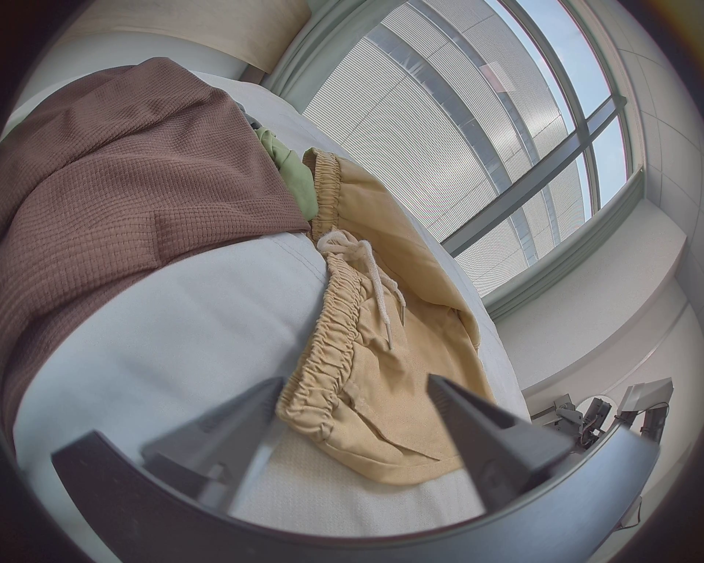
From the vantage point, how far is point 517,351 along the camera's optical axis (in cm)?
142.2

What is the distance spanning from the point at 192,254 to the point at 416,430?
208 mm

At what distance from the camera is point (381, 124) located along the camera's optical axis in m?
0.865

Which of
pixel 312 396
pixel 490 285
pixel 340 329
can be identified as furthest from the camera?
pixel 490 285

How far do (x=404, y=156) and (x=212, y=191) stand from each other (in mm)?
1211

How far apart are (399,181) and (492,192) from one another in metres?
0.724

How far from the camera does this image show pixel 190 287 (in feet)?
0.200

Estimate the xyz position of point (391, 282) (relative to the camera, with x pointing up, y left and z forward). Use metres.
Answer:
(-0.001, -0.038, 0.183)

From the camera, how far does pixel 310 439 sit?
0.292ft

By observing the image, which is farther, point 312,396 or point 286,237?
point 286,237

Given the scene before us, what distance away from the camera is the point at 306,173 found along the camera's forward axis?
166 mm

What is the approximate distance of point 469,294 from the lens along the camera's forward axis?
853 mm

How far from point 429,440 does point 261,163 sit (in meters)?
0.288

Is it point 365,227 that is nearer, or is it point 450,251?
point 365,227

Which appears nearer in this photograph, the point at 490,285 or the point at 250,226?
the point at 250,226

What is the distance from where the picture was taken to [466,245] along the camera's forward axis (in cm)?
128.6

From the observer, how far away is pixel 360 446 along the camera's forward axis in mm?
85

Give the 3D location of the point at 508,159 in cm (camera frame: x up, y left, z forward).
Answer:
(84.5, -107.9, 93.5)

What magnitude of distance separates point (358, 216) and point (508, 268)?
2.008m

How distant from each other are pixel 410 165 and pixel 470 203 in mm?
546

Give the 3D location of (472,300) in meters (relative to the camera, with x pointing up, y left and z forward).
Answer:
(-0.086, -0.567, 0.809)

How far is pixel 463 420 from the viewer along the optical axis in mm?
62

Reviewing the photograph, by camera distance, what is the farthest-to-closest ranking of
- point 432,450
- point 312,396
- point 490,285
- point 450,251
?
point 490,285 → point 450,251 → point 432,450 → point 312,396
